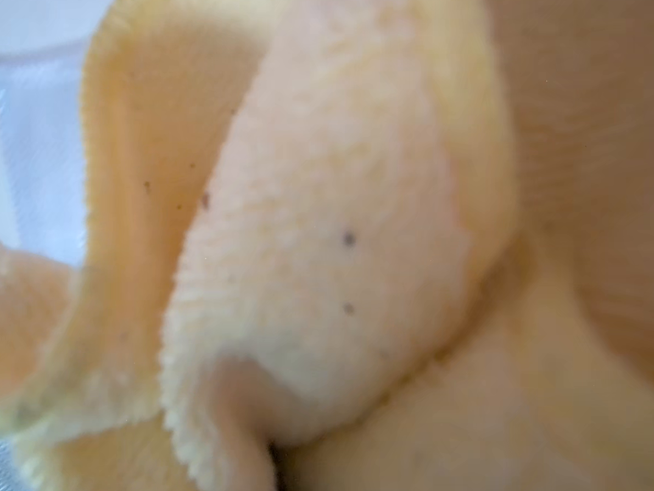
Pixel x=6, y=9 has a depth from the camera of 9 centimetres.
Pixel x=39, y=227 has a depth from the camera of 11 centimetres.
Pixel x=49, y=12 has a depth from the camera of 9 centimetres.
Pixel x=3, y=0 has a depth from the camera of 9 centimetres.
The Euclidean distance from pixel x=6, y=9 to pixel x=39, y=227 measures 7 centimetres.
